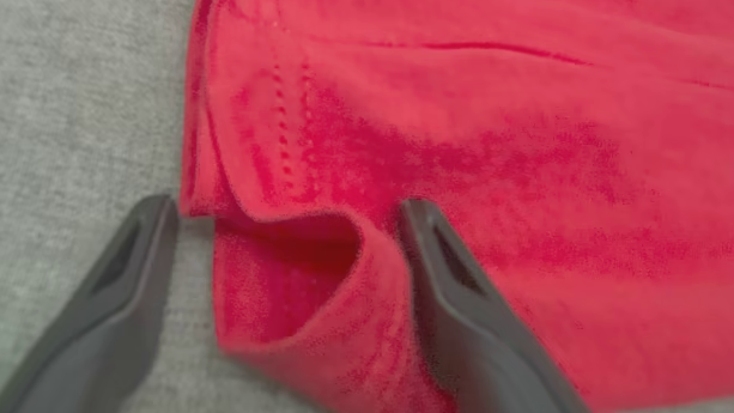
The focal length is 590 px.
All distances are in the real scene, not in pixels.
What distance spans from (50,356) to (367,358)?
42 millimetres

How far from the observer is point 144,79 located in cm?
10.8

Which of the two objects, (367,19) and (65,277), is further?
(367,19)

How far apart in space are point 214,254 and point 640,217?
77mm

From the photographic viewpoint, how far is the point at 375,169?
10.5 centimetres

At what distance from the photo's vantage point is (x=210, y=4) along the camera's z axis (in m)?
0.114

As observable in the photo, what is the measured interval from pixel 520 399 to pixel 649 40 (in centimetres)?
9.8

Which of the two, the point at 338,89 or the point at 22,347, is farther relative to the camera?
the point at 338,89

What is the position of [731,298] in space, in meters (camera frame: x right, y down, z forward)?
(0.066, 0.017, 0.114)

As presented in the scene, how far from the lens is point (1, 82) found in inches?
3.88

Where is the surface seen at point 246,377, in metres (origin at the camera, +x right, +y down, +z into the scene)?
(-0.018, 0.026, 0.089)

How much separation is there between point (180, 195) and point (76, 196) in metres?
0.017

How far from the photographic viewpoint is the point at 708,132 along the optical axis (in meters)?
0.124

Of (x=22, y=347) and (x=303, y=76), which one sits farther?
(x=303, y=76)

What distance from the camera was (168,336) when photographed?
0.088 metres

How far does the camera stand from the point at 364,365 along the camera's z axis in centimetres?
8.6

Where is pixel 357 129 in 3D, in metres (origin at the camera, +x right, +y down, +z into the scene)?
(-0.002, -0.014, 0.104)

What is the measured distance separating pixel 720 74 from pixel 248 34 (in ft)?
0.343

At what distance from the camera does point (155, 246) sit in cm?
8.5

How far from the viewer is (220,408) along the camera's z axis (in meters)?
0.086

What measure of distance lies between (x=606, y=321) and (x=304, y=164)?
0.057m
